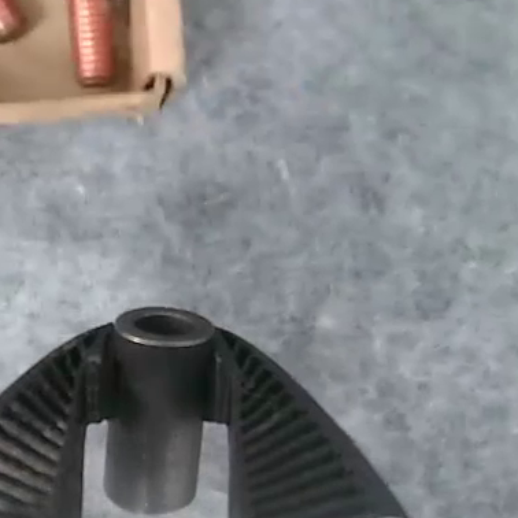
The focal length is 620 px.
> Teleop here, how wide is the black sleeve near (158,417) so I can set the jaws? No need to be exact. Reply in plain English.
That'd be about 19 mm.
> Roughly how long would you say the black sleeve near (158,417) is? No need to be exact. Reply in plain English.
39 mm or so.
> Need depth of the black sleeve near (158,417) from the camera. No need to be exact. Reply in plain English.
The camera is 115 mm from the black sleeve near (158,417).
